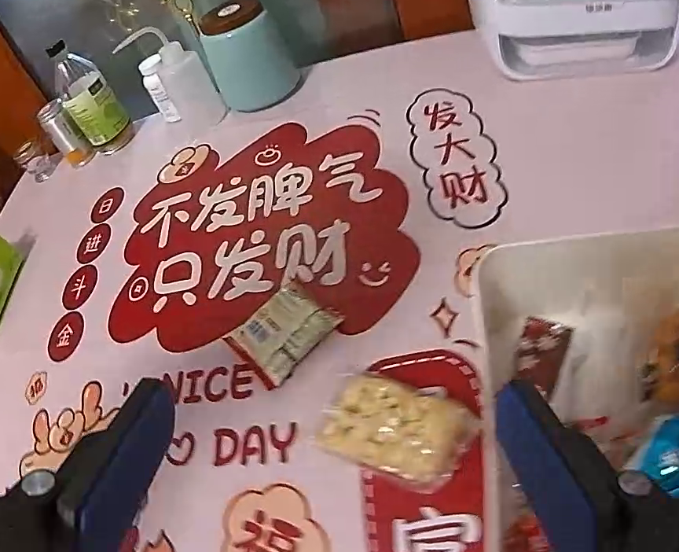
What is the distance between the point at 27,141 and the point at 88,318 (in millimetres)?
414

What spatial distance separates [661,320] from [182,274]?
42.3 cm

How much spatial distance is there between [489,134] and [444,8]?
0.259 metres

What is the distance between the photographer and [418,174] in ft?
1.505

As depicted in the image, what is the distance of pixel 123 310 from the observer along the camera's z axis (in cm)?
45.9

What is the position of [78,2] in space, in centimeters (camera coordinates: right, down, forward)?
(-39.3, -40.6, 55.9)

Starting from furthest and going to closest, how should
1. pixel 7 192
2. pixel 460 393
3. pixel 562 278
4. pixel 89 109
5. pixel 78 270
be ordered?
1. pixel 7 192
2. pixel 89 109
3. pixel 78 270
4. pixel 460 393
5. pixel 562 278

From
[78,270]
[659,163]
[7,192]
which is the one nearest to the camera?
[659,163]

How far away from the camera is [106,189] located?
1.977 ft

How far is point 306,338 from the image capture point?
37.0 cm

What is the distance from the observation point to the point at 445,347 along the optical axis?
349 millimetres

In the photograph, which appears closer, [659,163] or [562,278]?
[562,278]

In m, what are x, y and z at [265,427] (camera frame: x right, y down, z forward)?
(-0.056, 0.115, 0.350)

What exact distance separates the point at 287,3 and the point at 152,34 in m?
0.209

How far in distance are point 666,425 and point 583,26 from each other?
401 millimetres

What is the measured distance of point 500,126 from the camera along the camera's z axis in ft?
1.529

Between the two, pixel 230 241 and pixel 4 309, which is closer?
pixel 230 241

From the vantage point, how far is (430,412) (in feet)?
0.968

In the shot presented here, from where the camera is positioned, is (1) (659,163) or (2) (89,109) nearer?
(1) (659,163)

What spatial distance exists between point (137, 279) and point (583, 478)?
482 mm

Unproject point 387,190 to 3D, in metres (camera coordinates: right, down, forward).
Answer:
(0.046, -0.082, 0.456)

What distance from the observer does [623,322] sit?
29.7 centimetres

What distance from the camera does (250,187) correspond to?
0.514 metres
